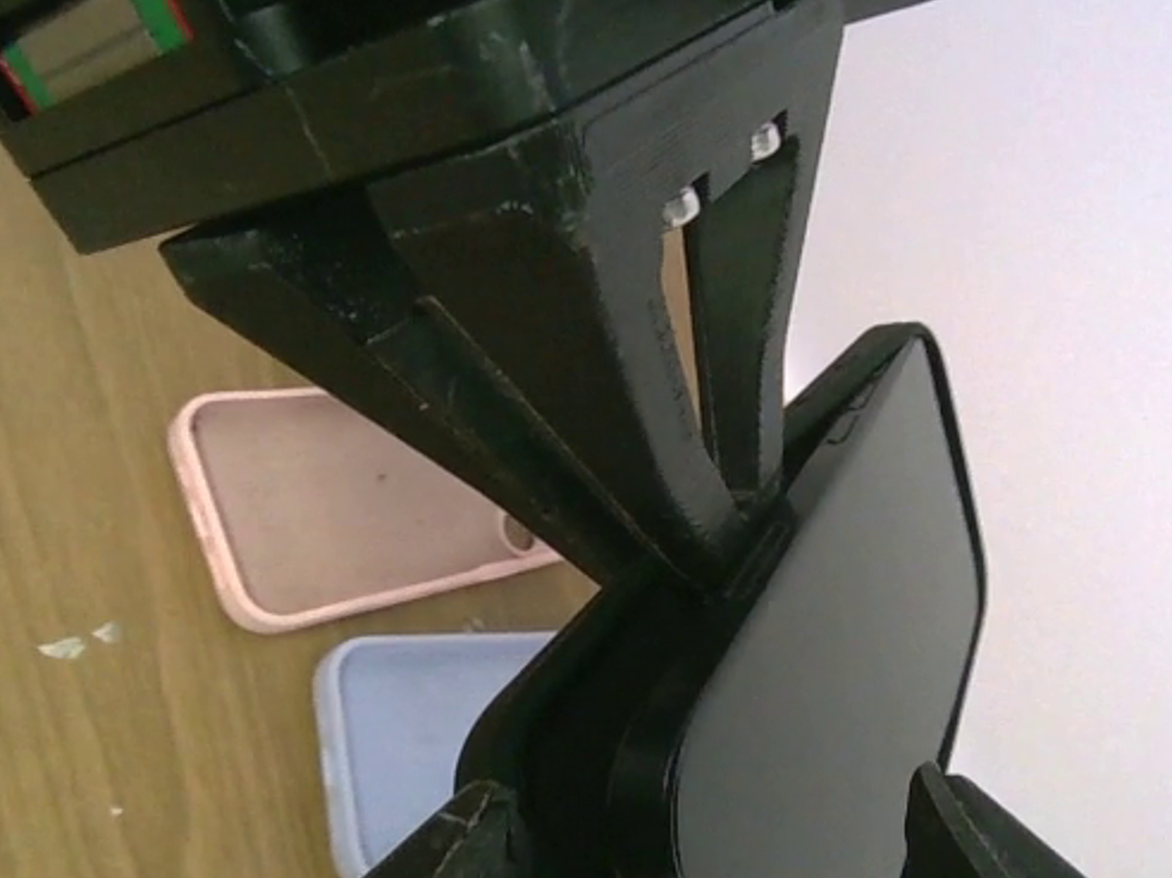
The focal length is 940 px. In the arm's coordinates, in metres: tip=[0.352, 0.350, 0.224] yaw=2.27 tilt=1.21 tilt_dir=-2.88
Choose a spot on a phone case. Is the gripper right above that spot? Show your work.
Phone case: at (325, 523)
Spot straight below the gripper: (719, 830)
Gap right in the picture ≈ 0.034 m, after correcting for the viewing angle (in raw pixels, the point is left of the landing spot)
Gap up in the picture ≈ 0.135 m
Picture right, in the arm's axes = (cos(yaw), sin(yaw)) = (cos(2.27), sin(2.27)) = (-0.644, 0.765)
Picture up, in the arm's axes = (-sin(yaw), cos(yaw)) = (-0.765, -0.644)
Move = gap right * picture right + gap up * picture up = 0.034 * (-0.644, 0.765) + 0.135 * (-0.765, -0.644) = (-0.125, -0.061) m
Target = tip + move = (0.352, 0.350) + (-0.125, -0.061) = (0.227, 0.289) m
Distance to move = sqrt((-0.125)^2 + (-0.061)^2) = 0.139 m
Lined up (within 0.02 m)? 0.139 >= 0.02, so no
